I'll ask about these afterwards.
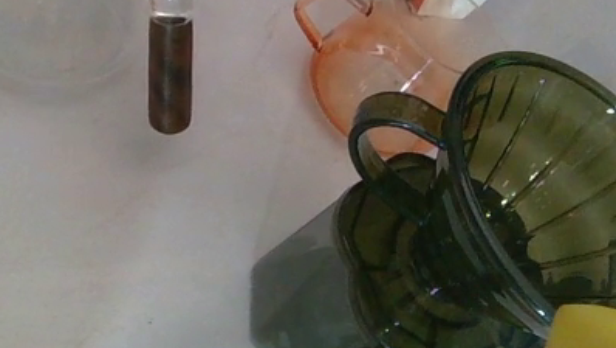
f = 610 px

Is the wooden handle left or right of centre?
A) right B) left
B)
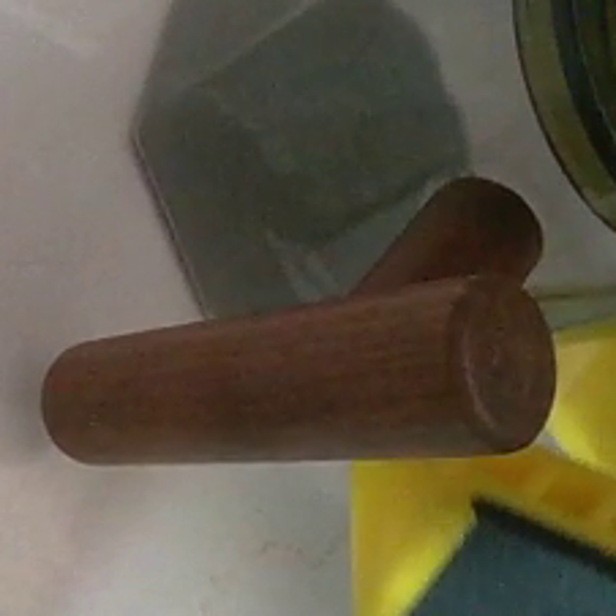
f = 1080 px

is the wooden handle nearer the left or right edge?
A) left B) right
B)
